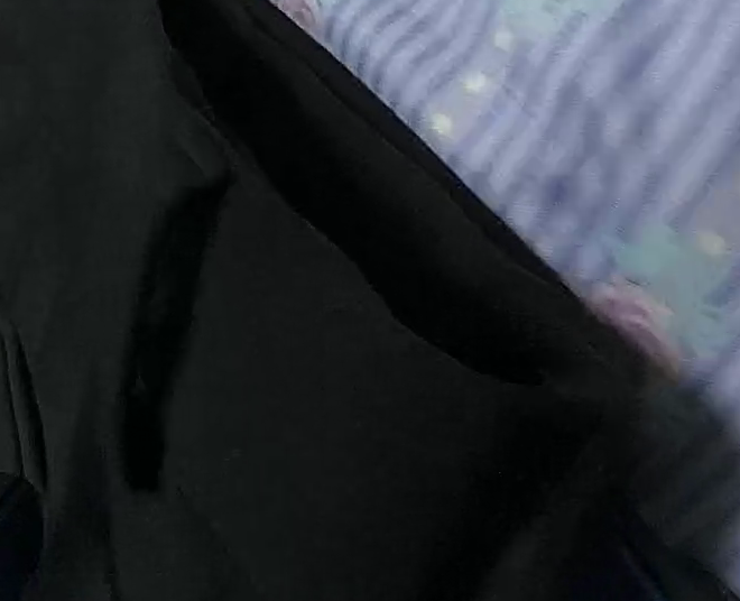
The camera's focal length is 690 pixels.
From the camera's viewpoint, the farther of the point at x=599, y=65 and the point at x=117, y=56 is the point at x=117, y=56.
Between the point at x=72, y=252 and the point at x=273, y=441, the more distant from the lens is the point at x=72, y=252.
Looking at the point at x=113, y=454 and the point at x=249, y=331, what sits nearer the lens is the point at x=249, y=331.
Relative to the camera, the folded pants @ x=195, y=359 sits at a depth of 10.8 centimetres.
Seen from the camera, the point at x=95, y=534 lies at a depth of 13.0 centimetres.
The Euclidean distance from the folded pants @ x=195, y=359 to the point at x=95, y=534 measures 5.4 centimetres.
